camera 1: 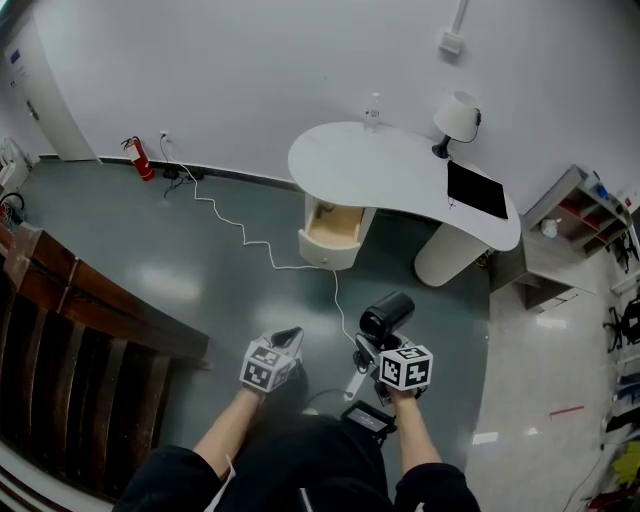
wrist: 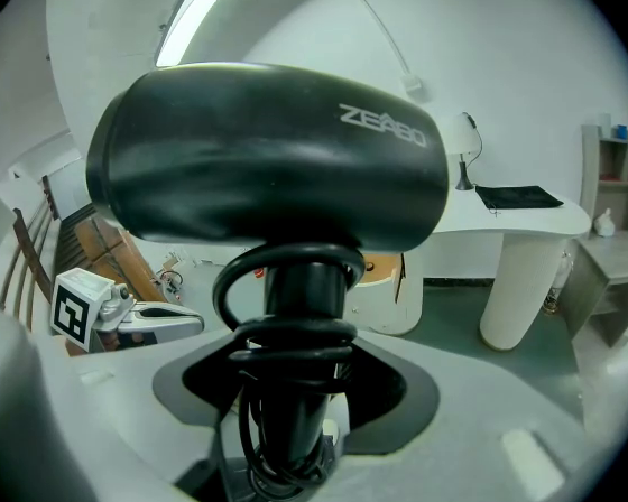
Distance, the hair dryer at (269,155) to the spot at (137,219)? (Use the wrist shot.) 7.3 cm
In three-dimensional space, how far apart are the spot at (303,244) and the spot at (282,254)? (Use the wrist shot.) 1.1 cm
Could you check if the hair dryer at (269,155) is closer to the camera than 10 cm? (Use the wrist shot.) Yes
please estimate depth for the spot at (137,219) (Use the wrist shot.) 5.6 cm
